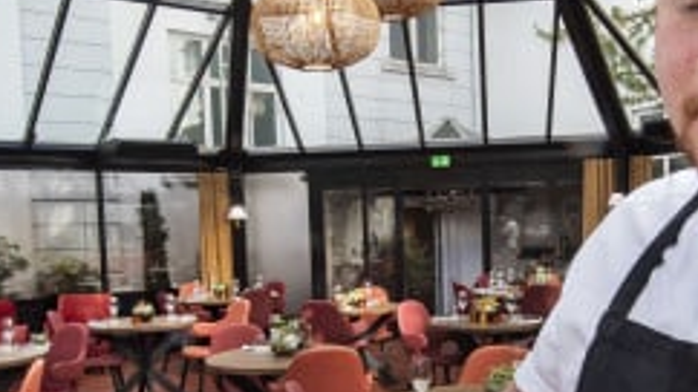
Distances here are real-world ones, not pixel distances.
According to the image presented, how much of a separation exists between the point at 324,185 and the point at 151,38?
11.8 feet

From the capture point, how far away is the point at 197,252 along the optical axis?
13.4m

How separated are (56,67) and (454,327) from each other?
6364 mm

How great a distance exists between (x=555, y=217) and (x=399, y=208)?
2.44 metres

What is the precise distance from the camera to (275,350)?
6139mm

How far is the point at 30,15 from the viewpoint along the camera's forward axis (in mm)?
10306

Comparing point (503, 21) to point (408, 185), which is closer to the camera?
point (503, 21)

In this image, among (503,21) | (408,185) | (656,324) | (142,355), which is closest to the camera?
(656,324)

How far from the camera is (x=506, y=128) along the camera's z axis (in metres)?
12.3

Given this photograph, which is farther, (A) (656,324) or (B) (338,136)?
(B) (338,136)

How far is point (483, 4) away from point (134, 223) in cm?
605

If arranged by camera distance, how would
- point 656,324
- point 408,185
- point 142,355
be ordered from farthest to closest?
point 408,185 → point 142,355 → point 656,324

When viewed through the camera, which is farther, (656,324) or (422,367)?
(422,367)

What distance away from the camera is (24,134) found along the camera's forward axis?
1144 cm

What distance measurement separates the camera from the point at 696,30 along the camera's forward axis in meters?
0.79

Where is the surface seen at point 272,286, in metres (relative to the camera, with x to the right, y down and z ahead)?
(-1.04, 1.29, 11.55)

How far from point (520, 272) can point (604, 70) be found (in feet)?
10.8

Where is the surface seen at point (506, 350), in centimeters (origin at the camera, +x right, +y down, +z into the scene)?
(91, 89, 466)

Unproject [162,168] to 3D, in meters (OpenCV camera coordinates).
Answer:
(-2.75, -0.36, 12.84)

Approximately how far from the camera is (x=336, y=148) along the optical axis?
43.5 feet

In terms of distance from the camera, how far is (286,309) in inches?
541

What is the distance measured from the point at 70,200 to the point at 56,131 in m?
1.06

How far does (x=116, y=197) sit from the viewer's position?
1270 centimetres
